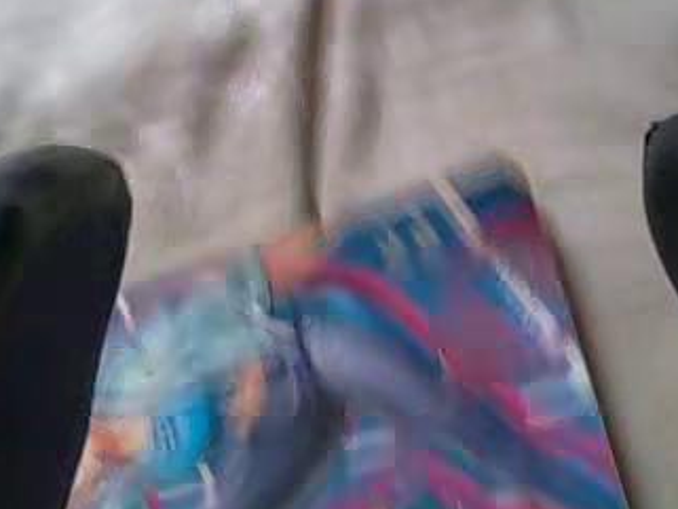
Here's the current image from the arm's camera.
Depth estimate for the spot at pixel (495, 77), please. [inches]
I'd estimate 12.2 in.
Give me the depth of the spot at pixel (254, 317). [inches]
11.0 in, roughly.
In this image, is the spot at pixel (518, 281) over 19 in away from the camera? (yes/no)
no
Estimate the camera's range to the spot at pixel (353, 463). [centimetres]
It's about 23.5 cm away.
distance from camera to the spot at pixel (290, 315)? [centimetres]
That's 27.4 cm.
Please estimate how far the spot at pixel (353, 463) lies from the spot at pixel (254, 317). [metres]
approx 0.066 m
